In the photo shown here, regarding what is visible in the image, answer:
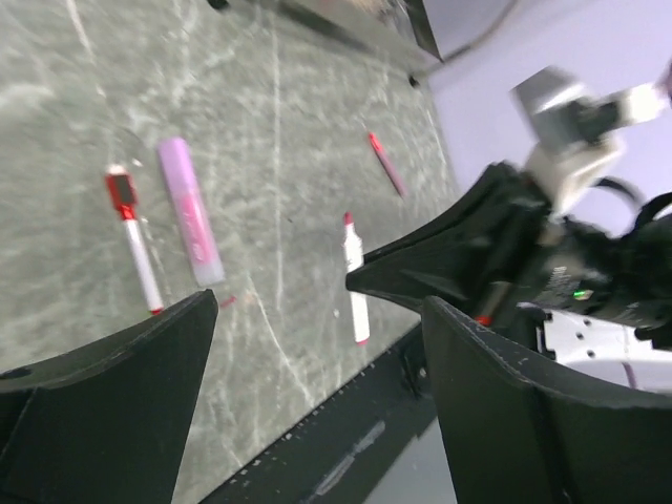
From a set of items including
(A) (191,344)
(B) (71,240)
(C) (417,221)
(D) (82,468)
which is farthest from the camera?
(C) (417,221)

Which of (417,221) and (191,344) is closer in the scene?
(191,344)

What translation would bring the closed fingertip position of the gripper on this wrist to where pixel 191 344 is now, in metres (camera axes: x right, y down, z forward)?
(-0.038, 0.010, -0.024)

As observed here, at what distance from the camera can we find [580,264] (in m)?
0.23

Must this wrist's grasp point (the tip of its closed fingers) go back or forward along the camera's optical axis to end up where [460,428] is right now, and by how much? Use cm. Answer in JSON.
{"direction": "back", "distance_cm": 4.5}

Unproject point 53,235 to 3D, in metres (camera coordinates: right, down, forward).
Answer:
(-0.180, -0.012, 0.260)

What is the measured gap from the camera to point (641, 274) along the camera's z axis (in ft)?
0.79

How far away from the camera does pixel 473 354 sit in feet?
0.31

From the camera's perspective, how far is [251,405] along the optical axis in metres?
0.35

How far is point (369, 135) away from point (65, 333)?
0.43 m

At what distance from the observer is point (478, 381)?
0.299 feet

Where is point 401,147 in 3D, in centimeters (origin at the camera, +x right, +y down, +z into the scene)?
(10.2, -16.4, 62.7)

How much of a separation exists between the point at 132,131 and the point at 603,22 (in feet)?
2.26

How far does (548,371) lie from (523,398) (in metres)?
0.01

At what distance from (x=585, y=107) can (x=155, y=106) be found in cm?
30.2

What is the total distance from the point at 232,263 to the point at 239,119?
0.14m

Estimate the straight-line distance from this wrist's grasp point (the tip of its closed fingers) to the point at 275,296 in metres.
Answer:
0.24

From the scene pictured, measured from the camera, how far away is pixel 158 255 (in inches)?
12.19

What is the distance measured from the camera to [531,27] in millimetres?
671

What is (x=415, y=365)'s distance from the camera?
20.77 inches

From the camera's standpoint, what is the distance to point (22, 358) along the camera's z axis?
9.34 inches

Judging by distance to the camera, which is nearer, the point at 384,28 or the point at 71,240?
the point at 71,240

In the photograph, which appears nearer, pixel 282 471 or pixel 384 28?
pixel 282 471

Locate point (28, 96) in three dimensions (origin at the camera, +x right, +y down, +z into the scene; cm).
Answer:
(-19.8, -10.3, 26.4)

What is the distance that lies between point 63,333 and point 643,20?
80.0 cm

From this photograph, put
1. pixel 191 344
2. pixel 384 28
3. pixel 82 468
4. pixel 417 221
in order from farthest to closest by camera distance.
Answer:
1. pixel 417 221
2. pixel 384 28
3. pixel 191 344
4. pixel 82 468

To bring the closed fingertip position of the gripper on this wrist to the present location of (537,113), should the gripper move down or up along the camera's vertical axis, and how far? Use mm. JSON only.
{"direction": "up", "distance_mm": 93}
